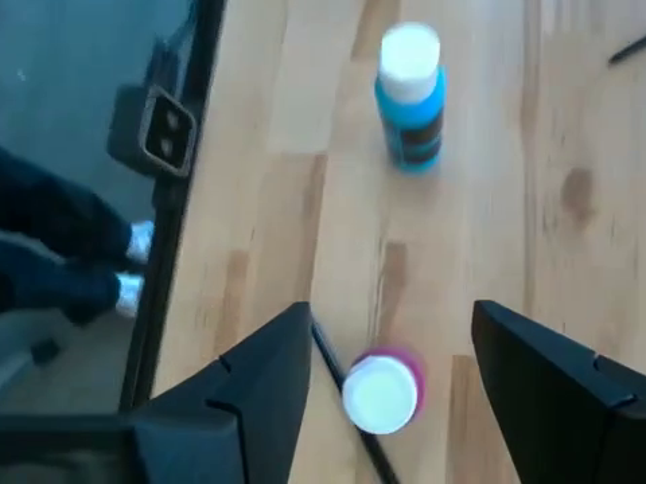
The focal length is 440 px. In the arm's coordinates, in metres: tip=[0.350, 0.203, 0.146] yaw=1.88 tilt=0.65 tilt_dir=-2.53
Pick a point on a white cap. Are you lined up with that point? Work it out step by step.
White cap: pixel (382, 390)
Spot straight below the gripper: (433, 339)
Error right in the picture ~ -0.013 m
Error up in the picture ~ -0.022 m
Picture right, in the arm's axes = (cos(yaw), sin(yaw)) = (cos(1.88), sin(1.88)) = (-0.304, 0.953)
Picture up, in the arm's axes = (-sin(yaw), cos(yaw)) = (-0.953, -0.304)
Move = error right * picture right + error up * picture up = -0.013 * (-0.304, 0.953) + (-0.022) * (-0.953, -0.304) = (0.025, -0.006) m
New position = tip + move = (0.350, 0.203) + (0.025, -0.006) = (0.375, 0.197) m
Distance to move = sqrt(0.025**2 + (-0.006)**2) = 0.026 m
Lined up (within 0.02 m)? 0.026 >= 0.02, so no
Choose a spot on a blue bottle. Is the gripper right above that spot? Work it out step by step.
Blue bottle: pixel (409, 98)
Spot straight below the gripper: (433, 339)
Error right in the picture ~ -0.002 m
Error up in the picture ~ 0.102 m
Picture right, in the arm's axes = (cos(yaw), sin(yaw)) = (cos(1.88), sin(1.88)) = (-0.304, 0.953)
Picture up, in the arm's axes = (-sin(yaw), cos(yaw)) = (-0.953, -0.304)
Move = error right * picture right + error up * picture up = -0.002 * (-0.304, 0.953) + 0.102 * (-0.953, -0.304) = (-0.097, -0.033) m
New position = tip + move = (0.350, 0.203) + (-0.097, -0.033) = (0.253, 0.170) m
Distance to move = sqrt((-0.097)**2 + (-0.033)**2) = 0.102 m
Lined up (within 0.02 m)? 0.102 >= 0.02, so no
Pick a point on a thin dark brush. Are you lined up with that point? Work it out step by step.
Thin dark brush: pixel (331, 362)
Spot straight below the gripper: (433, 339)
Error right in the picture ~ -0.060 m
Error up in the picture ~ -0.013 m
Picture right, in the arm's axes = (cos(yaw), sin(yaw)) = (cos(1.88), sin(1.88)) = (-0.304, 0.953)
Picture up, in the arm's axes = (-sin(yaw), cos(yaw)) = (-0.953, -0.304)
Move = error right * picture right + error up * picture up = -0.060 * (-0.304, 0.953) + (-0.013) * (-0.953, -0.304) = (0.031, -0.053) m
New position = tip + move = (0.350, 0.203) + (0.031, -0.053) = (0.381, 0.150) m
Distance to move = sqrt(0.031**2 + (-0.053)**2) = 0.061 m
Lined up (within 0.02 m)? 0.061 >= 0.02, so no
